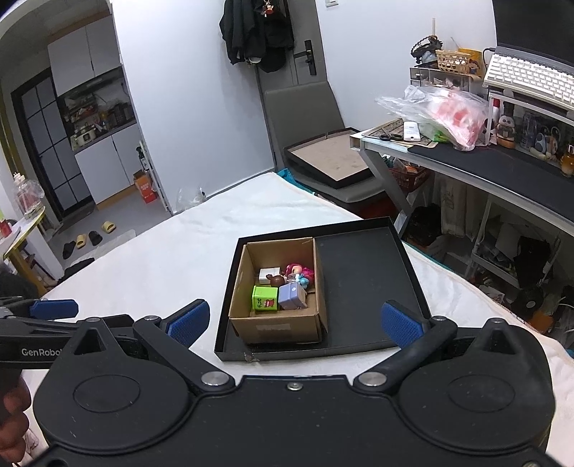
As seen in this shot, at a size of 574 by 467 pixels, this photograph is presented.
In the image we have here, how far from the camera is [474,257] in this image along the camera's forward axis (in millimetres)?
763

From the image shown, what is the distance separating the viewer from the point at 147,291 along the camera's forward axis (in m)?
0.634

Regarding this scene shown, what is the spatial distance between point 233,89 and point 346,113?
2.997 feet

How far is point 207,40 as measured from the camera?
136.0 cm

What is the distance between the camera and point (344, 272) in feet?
1.902

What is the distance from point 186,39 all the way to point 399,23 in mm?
1336

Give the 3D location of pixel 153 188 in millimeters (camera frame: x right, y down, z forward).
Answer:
(-1258, -438, 2124)

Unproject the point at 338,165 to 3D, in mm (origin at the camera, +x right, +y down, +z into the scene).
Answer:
(173, -282, 1023)

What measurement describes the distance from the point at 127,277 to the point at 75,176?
114.43 inches

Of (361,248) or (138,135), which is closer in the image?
(361,248)

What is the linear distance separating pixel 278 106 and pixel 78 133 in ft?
8.184

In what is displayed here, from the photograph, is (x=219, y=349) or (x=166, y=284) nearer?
(x=219, y=349)

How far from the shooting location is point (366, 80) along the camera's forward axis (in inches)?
39.51

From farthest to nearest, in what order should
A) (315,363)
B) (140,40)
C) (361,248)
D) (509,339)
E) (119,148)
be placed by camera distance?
(119,148) → (140,40) → (361,248) → (315,363) → (509,339)

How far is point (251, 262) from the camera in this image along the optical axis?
0.585 meters

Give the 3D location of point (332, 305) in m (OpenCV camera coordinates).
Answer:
(0.076, 0.135, 0.518)

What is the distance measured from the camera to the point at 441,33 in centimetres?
58.8

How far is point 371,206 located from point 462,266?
51.4 cm

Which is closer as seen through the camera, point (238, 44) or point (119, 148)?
point (238, 44)

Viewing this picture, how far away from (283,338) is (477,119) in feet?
2.176

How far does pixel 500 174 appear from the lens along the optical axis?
407 mm

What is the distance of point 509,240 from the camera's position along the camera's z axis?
2.341 feet

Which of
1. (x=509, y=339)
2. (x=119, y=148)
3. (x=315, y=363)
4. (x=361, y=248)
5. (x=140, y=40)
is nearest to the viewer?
(x=509, y=339)
